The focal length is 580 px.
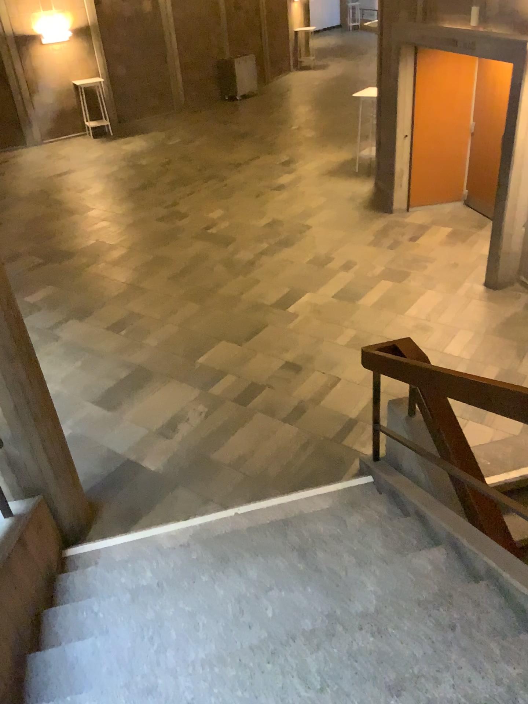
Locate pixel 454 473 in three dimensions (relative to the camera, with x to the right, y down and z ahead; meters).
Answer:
(1.00, 0.67, 3.06)

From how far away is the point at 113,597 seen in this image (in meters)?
2.83

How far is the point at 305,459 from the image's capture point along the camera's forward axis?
13.4 ft

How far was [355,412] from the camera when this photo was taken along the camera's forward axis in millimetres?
4488

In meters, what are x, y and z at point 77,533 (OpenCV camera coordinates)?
(-1.12, 1.14, 3.52)

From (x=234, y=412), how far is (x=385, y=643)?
2669 millimetres

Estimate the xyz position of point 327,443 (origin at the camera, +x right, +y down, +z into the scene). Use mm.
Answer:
(466, 711, 4223)

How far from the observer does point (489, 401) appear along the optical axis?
218 cm

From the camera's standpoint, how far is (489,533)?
2.86m

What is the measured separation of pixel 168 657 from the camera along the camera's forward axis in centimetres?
229

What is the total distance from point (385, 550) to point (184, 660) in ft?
3.50

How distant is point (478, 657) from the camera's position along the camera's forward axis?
2.01m

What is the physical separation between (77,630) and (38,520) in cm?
72

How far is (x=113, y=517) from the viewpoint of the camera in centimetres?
375

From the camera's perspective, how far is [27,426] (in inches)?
123

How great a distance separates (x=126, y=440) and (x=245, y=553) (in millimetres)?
1728

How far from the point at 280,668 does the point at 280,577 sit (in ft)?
2.03

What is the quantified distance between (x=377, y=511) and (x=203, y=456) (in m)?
1.47
